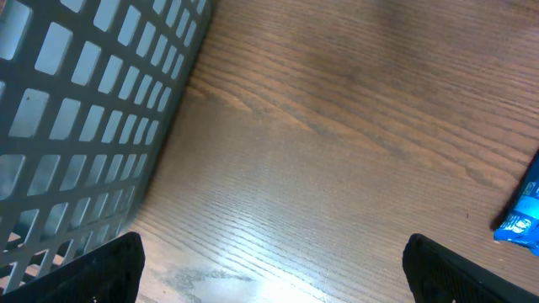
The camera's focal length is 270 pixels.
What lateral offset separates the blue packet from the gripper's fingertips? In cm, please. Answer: 24.2 centimetres right
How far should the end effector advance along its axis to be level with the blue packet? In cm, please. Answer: 13.5 centimetres
